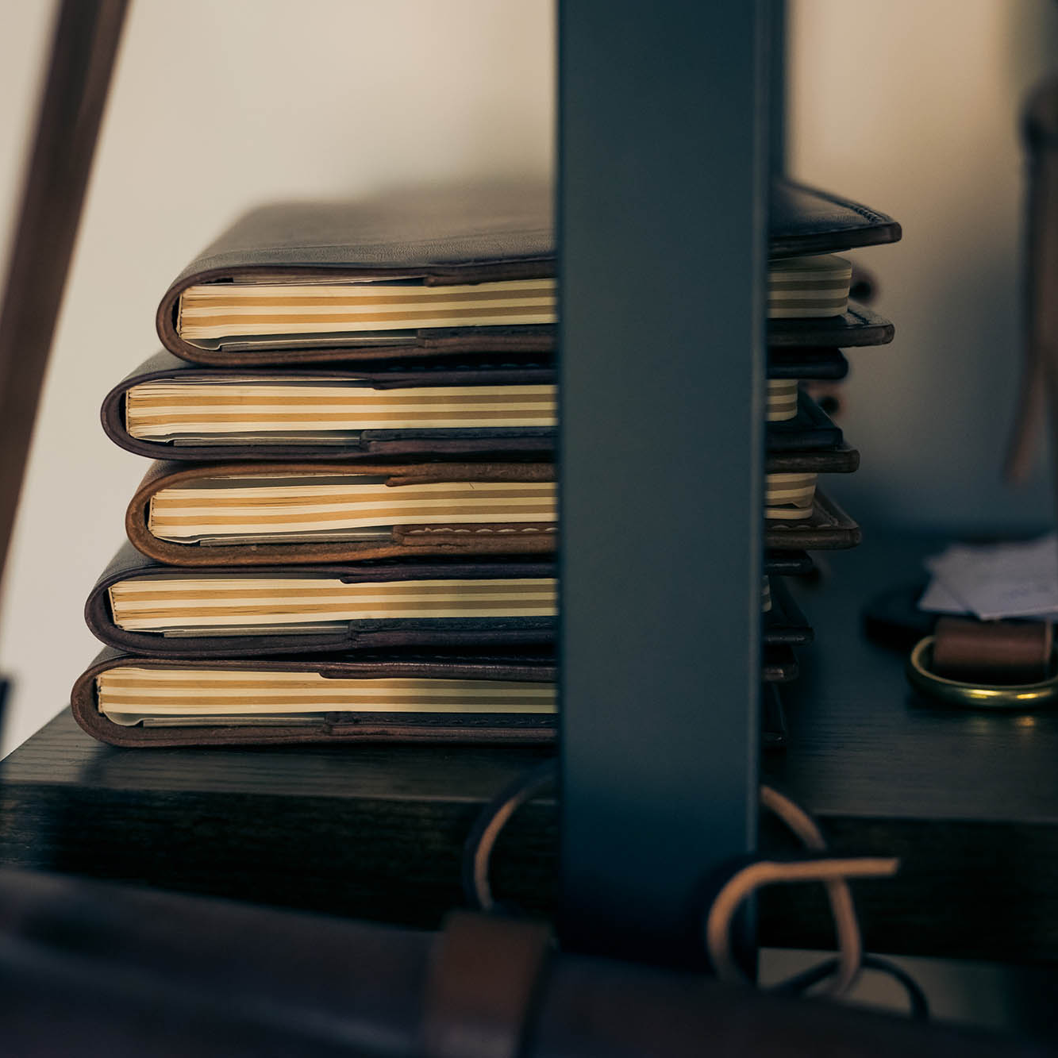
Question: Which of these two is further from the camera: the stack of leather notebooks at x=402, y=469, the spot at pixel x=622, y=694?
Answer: The stack of leather notebooks at x=402, y=469

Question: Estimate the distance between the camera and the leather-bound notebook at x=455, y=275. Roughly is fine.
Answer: About 31 centimeters

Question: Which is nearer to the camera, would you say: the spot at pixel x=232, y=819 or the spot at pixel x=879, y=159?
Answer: The spot at pixel x=232, y=819

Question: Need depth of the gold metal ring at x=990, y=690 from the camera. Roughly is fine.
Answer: About 34 centimeters

